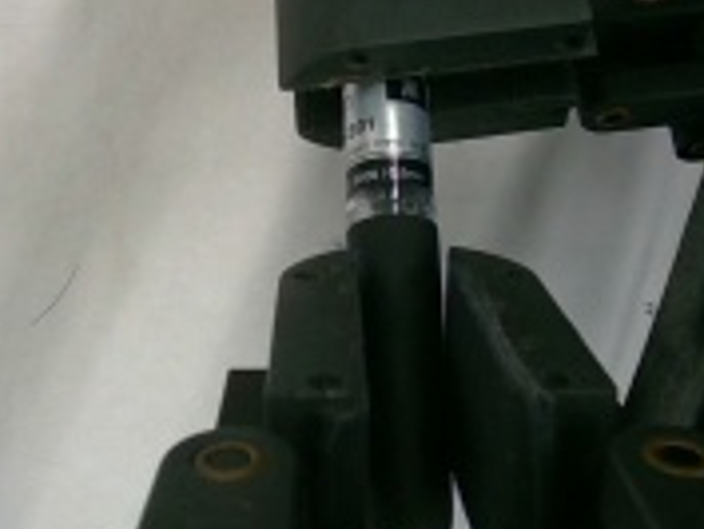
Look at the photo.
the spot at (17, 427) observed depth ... 0.17 m.
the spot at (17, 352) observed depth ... 0.17 m.
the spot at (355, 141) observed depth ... 0.10 m.
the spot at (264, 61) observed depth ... 0.19 m.
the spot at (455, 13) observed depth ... 0.09 m.
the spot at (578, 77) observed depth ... 0.11 m.
